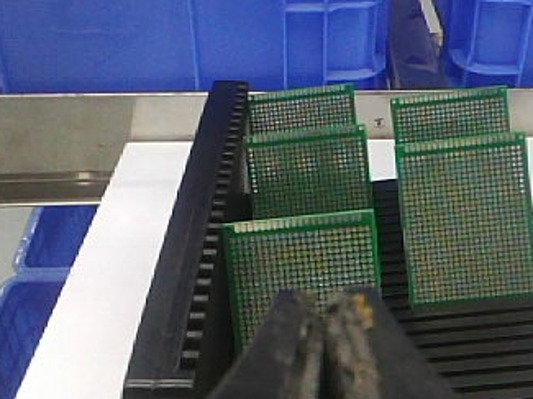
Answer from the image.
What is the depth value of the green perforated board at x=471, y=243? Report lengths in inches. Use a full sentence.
The green perforated board at x=471, y=243 lies at roughly 14.6 in from the camera.
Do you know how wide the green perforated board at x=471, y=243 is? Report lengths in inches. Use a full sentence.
The width of the green perforated board at x=471, y=243 is 2.3 in.
